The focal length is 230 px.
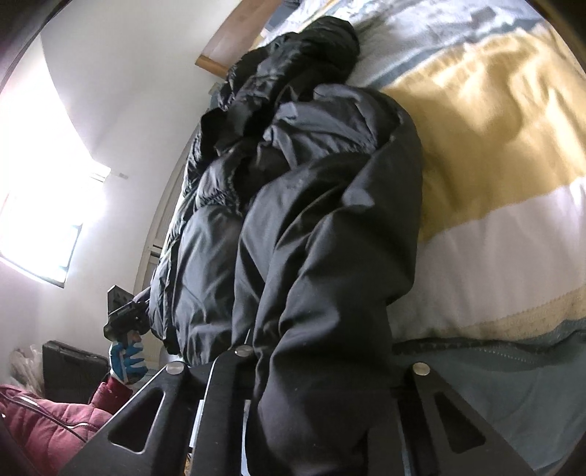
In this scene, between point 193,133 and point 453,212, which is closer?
point 453,212

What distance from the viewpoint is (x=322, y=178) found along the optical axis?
0.362 feet

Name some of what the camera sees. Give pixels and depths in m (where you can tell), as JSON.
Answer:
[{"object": "striped bedspread", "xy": [494, 154]}, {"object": "black puffer jacket", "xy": [293, 205], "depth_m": 0.112}]

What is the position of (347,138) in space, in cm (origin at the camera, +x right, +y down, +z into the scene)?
(3.3, -7.1, 13.2)

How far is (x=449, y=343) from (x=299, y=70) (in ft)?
0.931

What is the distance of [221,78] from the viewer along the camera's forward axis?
161.4 centimetres

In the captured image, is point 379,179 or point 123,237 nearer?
point 379,179

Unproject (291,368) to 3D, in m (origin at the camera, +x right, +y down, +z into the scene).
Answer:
(-0.001, 0.037, 0.065)

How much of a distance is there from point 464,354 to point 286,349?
3.25 inches

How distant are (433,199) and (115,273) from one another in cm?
182.3

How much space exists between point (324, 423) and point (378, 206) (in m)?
0.079

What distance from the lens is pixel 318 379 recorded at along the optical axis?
0.062 metres

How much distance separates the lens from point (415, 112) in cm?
12.9

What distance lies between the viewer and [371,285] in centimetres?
7.9

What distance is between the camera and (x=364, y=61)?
0.199 meters

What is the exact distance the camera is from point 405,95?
0.139m

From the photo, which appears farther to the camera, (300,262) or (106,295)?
(106,295)

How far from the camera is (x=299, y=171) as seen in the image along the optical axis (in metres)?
0.121
